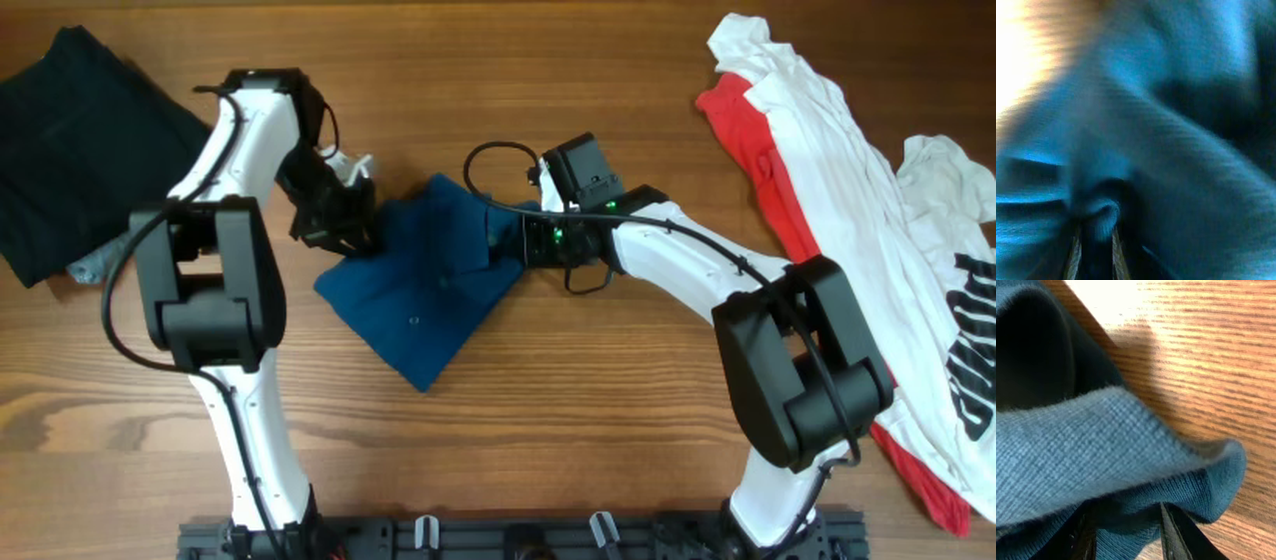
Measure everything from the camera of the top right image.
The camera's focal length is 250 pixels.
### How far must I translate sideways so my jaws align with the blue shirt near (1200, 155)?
Right: 3 centimetres.

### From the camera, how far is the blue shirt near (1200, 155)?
8 centimetres.

